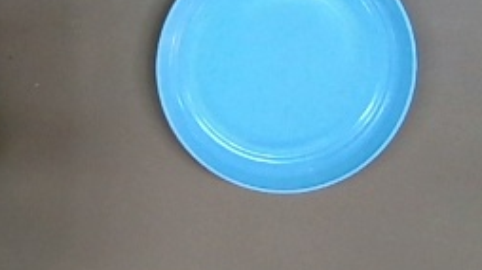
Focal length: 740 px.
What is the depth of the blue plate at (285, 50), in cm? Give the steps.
True size ≈ 19.9 cm
Edge pixels: (156, 66), (416, 66)
Apparent size = 416 - 156 = 260 px
Depth = focal length · true size / apparent size = 740 · 19.9 / 260 = 56.6 cm
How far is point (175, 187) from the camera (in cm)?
60.0
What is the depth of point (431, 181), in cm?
59.7
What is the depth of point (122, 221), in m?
0.606
